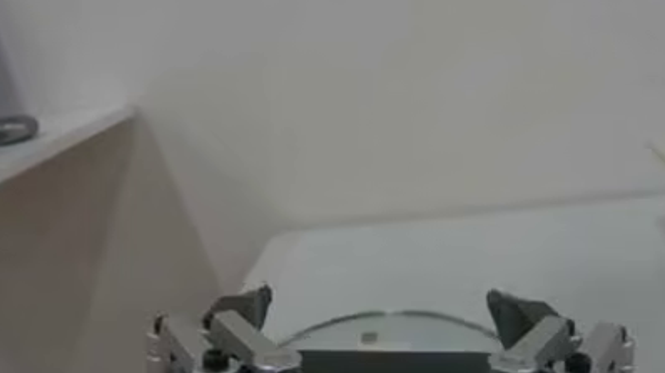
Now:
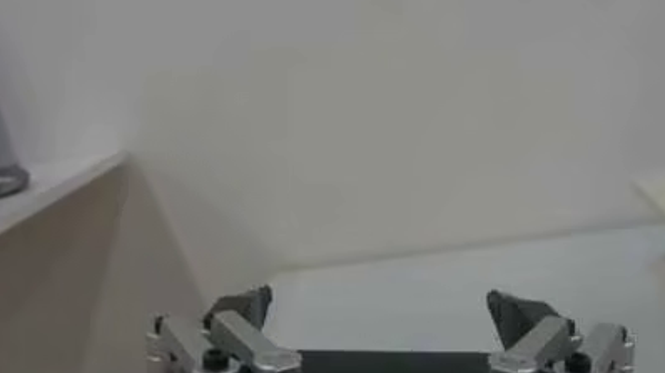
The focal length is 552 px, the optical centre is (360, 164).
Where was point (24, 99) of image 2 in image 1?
[32, 49]
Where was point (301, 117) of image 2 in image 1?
[311, 76]
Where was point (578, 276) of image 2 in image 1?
[582, 242]
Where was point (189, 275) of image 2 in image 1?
[194, 231]
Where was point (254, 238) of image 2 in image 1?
[260, 196]
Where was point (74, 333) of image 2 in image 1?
[78, 285]
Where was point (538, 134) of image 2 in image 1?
[548, 101]
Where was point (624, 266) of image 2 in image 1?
[627, 233]
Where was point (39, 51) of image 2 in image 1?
[48, 0]
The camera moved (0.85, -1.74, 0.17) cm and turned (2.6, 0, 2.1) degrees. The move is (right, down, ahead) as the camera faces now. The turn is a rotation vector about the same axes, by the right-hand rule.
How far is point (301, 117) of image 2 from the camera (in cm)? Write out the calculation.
Same point in image 1: (311, 76)
Lens distortion: small
Without the rotation = (311, 76) rotated by (-2.6, 0, -2.1) degrees = (309, 103)
Parallax in y = 103 - 117 = -14 px
Pixels from centre = 103 - 164 = -61 px
Depth = (focal length * move down - pixels from centre * move ahead) / parallax = (552 * (-1.74) - (-61) * 0.17) / (-14) = (-960.48 - (-10.37)) / (-14) = -950.11 / (-14) = 67.9 cm
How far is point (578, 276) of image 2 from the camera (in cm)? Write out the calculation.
Same point in image 1: (582, 242)
Lens distortion: small
Without the rotation = (582, 242) rotated by (-2.6, 0, -2.1) degrees = (587, 259)
Parallax in y = 259 - 276 = -17 px
Pixels from centre = 259 - 164 = 95 px
Depth = (focal length * move down - pixels from centre * move ahead) / parallax = (552 * (-1.74) - 95 * 0.17) / (-17) = (-960.48 - 16.15) / (-17) = -976.63 / (-17) = 57.4 cm
